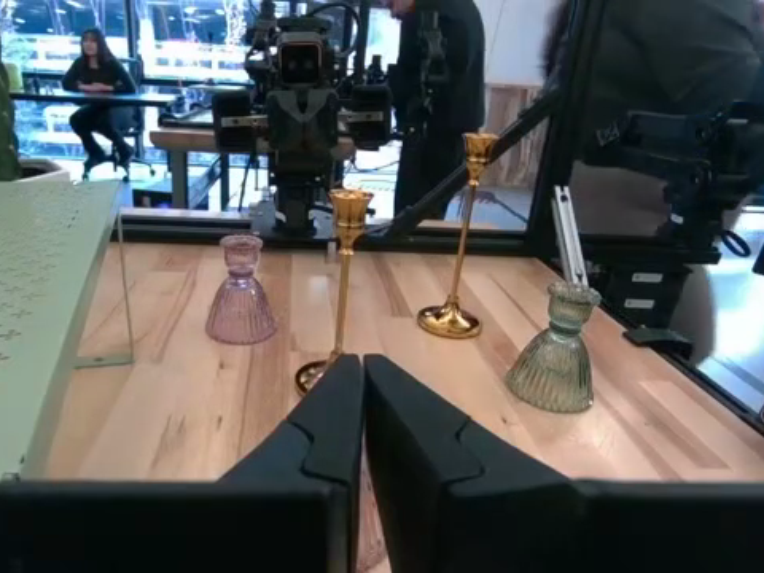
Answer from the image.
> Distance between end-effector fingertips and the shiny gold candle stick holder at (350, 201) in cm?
28.1 centimetres
